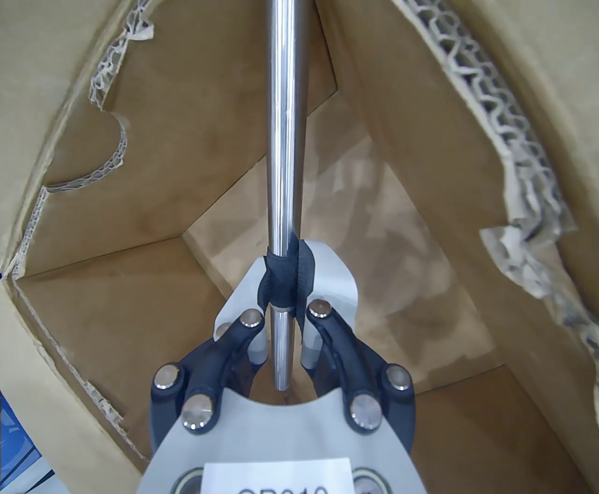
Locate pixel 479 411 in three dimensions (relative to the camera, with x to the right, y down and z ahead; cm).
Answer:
(16.1, 14.0, 17.9)

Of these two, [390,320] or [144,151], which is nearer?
[144,151]

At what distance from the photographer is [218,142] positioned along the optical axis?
0.149m

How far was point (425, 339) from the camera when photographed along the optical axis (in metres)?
0.211

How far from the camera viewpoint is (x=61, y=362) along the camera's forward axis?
0.135 meters

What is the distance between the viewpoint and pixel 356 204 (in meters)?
0.198

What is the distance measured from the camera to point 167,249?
246mm

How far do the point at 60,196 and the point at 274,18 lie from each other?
0.124 m

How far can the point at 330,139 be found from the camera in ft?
0.620

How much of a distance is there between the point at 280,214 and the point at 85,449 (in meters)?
0.206

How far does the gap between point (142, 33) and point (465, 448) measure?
0.307 metres

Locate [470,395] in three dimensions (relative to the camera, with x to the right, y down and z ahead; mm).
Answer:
(165, 136, 195)

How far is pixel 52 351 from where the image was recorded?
13.4 centimetres

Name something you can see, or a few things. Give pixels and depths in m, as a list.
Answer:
- shiny metal rod (285, 140): 0.087 m

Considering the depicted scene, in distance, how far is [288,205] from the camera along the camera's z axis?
10.2cm

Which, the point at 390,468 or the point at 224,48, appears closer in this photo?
the point at 390,468

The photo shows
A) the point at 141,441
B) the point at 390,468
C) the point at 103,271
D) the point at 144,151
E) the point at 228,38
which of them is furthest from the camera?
the point at 103,271

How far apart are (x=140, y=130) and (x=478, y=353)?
302mm
